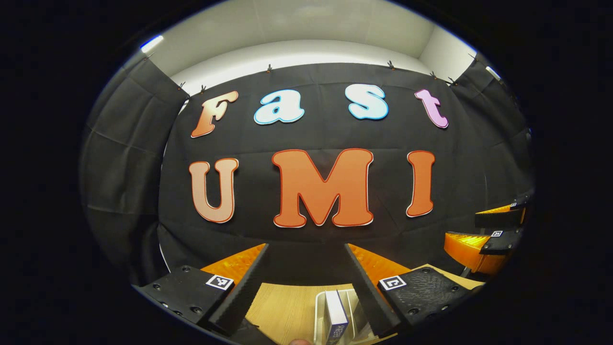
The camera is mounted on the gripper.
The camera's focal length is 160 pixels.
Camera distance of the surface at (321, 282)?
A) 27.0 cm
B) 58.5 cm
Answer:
B
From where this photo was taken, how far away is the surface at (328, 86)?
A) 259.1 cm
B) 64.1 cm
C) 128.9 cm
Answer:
B
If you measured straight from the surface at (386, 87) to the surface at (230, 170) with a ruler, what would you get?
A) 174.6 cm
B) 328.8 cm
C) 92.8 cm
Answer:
C
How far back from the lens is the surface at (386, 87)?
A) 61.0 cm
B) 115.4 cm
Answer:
A
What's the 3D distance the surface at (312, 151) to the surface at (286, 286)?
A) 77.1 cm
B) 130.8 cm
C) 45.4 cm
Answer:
A
